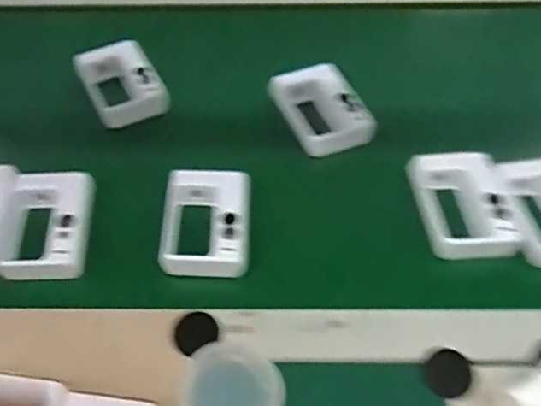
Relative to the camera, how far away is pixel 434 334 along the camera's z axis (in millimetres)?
439

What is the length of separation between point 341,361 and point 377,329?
0.04 meters

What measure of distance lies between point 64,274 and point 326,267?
26.4 centimetres

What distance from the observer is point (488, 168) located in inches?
20.60

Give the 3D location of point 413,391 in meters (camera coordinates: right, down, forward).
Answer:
(0.101, 0.134, 0.412)

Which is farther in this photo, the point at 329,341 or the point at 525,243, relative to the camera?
the point at 525,243

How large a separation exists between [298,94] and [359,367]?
0.29m

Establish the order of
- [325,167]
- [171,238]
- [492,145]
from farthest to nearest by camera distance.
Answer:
[492,145] → [325,167] → [171,238]

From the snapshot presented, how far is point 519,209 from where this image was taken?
1.625 feet

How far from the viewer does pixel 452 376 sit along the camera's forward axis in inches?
16.64

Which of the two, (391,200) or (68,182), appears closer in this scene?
(68,182)

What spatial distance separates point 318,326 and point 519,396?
14.0 cm

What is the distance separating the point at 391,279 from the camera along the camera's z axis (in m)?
0.61

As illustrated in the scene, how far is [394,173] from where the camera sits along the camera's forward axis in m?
0.58

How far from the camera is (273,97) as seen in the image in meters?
0.59

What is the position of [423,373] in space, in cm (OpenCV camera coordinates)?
(11.1, 12.4, 42.3)

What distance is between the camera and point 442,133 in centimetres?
60.4

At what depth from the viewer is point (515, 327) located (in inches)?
17.45

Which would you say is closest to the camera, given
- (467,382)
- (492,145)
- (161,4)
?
(467,382)

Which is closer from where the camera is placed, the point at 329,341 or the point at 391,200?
the point at 329,341

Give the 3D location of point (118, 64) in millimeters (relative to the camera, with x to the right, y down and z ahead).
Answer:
(-165, -150, 612)

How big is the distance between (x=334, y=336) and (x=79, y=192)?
249 mm

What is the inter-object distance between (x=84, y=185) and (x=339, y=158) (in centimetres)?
24.2
